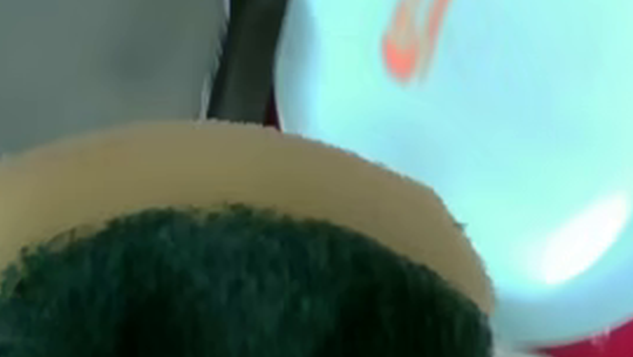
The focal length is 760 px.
How far does pixel (627, 219) lie from the point of view of this shot?
29.9 centimetres
Is pixel (352, 304) more distant from the camera than 10 centimetres?
No
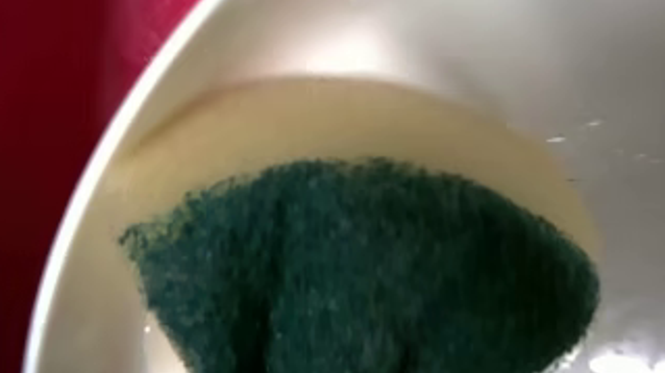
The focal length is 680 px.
How far does pixel (513, 136) lie from the point of view of this shot?
9.6 centimetres
Is pixel (593, 94) more distant from the camera than 20 centimetres?
No
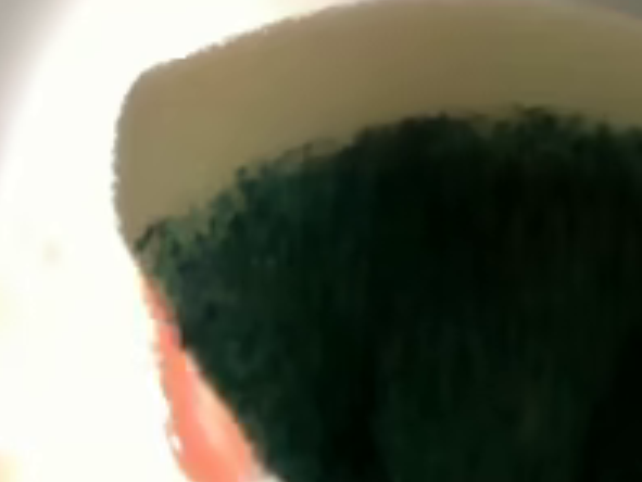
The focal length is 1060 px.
How far does pixel (57, 56) lie from the point of view of this shot?
14.2 centimetres
Is pixel (281, 206) more distant from the camera than 10 centimetres?
No
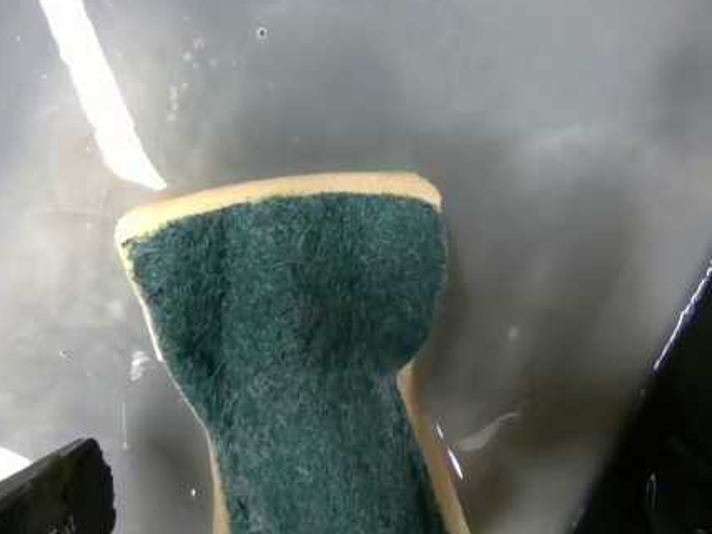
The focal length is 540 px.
How far does pixel (192, 253) lie from the point of view of this shot?
8.6 centimetres
Is pixel (328, 93) more distant from the camera than 5 centimetres?
Yes
